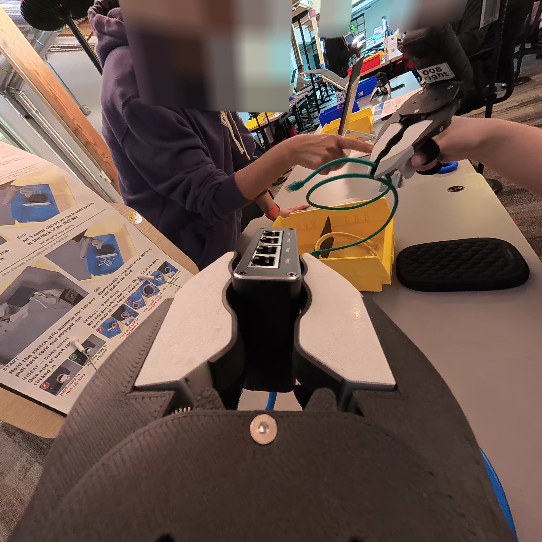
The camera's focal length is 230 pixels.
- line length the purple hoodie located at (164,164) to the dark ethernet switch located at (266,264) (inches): 22
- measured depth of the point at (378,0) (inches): 167
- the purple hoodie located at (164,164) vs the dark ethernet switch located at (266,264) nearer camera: dark ethernet switch
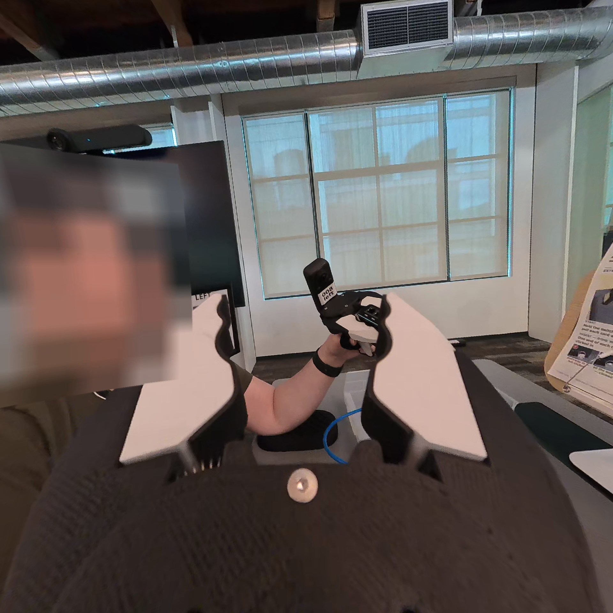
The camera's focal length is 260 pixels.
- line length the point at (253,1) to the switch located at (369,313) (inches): 131
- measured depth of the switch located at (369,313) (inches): 14
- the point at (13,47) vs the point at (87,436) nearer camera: point at (87,436)
